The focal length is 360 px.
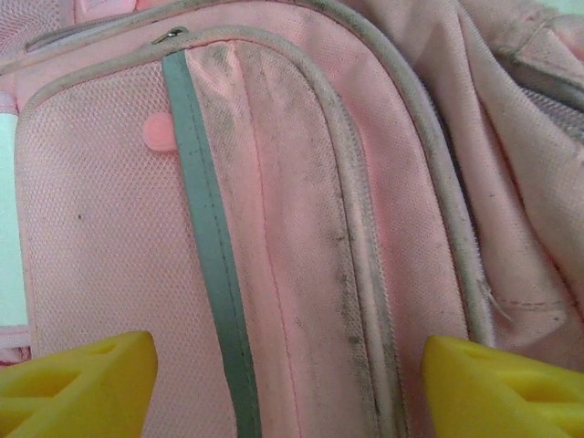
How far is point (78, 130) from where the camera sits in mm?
140

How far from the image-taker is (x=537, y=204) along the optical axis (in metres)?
0.090

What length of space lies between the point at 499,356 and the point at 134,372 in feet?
0.270

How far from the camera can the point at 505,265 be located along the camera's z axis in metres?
0.097

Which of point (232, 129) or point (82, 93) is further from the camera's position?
point (82, 93)

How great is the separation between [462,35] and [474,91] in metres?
0.019

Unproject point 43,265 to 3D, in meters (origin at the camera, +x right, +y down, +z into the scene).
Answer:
(-0.099, 0.018, 0.145)

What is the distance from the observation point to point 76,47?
0.510 feet

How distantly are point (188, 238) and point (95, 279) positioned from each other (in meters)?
0.043

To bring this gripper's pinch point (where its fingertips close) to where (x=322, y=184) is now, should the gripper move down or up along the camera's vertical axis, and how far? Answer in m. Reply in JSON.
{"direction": "up", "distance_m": 0.045}

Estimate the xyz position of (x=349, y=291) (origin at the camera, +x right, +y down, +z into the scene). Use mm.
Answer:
(18, 19, 98)

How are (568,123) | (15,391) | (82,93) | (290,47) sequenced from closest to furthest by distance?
(15,391) → (568,123) → (290,47) → (82,93)

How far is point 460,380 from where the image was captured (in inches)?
2.98

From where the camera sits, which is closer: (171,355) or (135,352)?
(135,352)

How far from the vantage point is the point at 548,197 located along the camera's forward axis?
8.6cm

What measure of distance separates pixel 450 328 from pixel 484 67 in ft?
0.240

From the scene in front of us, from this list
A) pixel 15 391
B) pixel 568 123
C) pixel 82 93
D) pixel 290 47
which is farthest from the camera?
pixel 82 93

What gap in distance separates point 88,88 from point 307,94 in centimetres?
8.9

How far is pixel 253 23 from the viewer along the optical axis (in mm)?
127

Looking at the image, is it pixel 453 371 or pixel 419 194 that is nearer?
pixel 453 371

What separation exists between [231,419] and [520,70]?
0.448ft

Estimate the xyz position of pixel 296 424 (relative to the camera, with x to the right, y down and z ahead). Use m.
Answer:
(0.003, 0.062, 0.110)

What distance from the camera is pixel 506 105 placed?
0.307 ft

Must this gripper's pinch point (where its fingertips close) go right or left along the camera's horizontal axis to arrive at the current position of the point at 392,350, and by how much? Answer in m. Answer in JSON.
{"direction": "right", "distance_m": 0.028}

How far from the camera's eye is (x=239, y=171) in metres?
0.113

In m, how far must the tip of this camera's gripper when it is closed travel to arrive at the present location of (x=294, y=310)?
0.018

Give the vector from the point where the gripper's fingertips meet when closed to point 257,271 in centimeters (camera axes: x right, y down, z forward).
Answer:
(-1.0, -1.9, 1.9)
